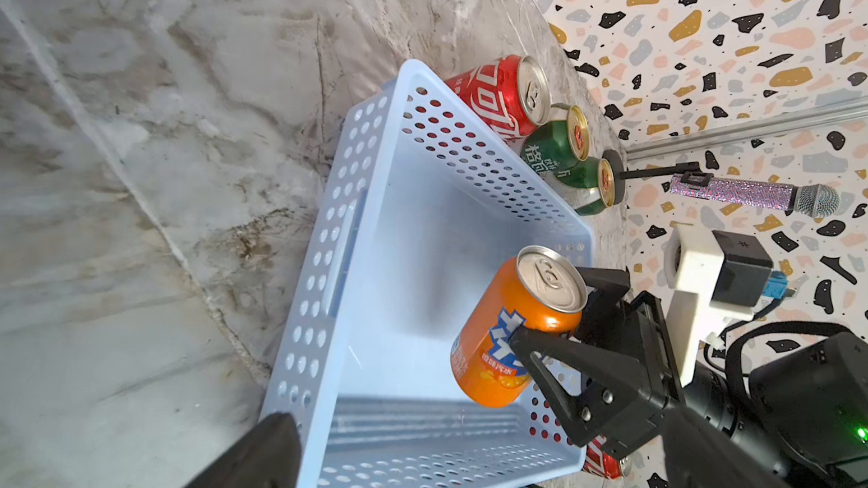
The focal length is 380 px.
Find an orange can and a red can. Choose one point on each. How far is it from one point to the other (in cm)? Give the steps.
Orange can: at (536, 292), depth ≈ 23.5 cm
Red can: at (503, 89), depth ≈ 29.2 cm
Difference across the image ≈ 13.7 cm
Depth difference = 29.2 - 23.5 = 5.7 cm
Total distance = sqrt(difference across the image^2 + depth difference^2) = sqrt(13.7^2 + 5.7^2) = 14.8 cm
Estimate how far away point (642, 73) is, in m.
0.730
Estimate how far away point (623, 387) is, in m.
0.203
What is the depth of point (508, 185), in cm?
36.1
